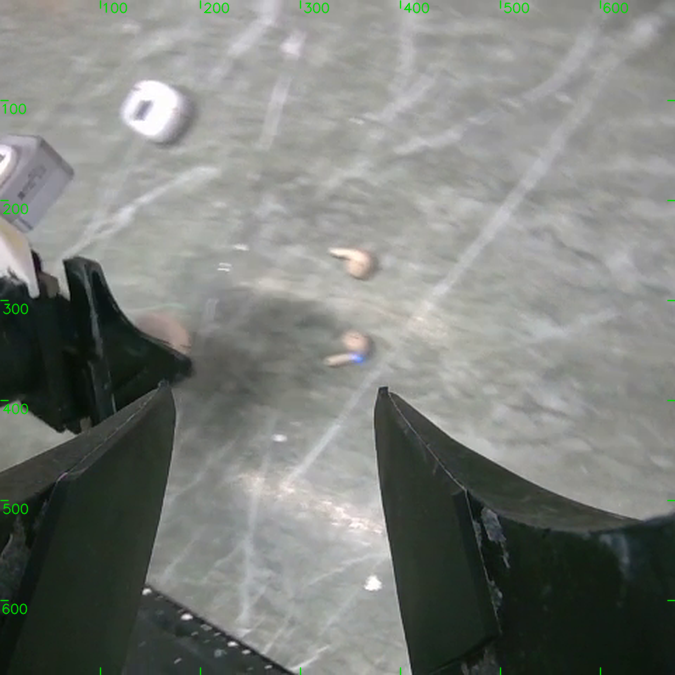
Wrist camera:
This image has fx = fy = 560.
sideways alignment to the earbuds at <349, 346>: 41 mm right
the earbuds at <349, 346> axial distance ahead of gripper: 142 mm
